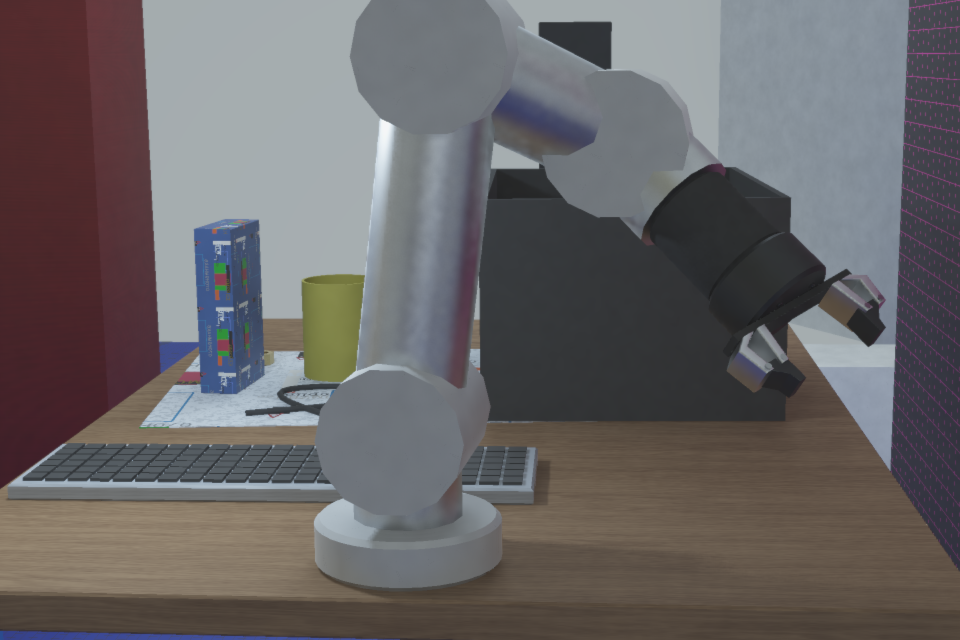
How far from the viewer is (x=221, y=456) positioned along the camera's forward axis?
4.234 feet

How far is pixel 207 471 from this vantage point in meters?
1.242

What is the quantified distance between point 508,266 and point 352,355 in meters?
0.286

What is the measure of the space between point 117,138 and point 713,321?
2207mm

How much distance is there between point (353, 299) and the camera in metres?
1.636

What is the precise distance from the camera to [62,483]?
1217 millimetres

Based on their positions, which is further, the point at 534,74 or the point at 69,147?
the point at 69,147

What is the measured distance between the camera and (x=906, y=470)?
1.931 meters

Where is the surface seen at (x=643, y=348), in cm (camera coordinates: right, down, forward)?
(16.0, 2.8, 144.4)

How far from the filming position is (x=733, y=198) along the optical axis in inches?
39.82

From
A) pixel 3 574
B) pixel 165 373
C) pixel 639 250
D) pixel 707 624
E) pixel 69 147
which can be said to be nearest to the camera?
pixel 707 624

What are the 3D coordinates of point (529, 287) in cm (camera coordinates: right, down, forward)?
(4.8, -3.2, 143.7)

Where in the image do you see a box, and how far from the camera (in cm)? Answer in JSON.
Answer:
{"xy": [229, 305], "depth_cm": 157.4}

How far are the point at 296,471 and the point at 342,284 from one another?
42.9cm

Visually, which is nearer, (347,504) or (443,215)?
(443,215)

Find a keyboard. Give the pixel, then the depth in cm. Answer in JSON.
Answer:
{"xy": [238, 474], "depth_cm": 122.7}

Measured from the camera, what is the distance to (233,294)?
157.4 centimetres

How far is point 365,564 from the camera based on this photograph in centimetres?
100.0

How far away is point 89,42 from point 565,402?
6.699 feet
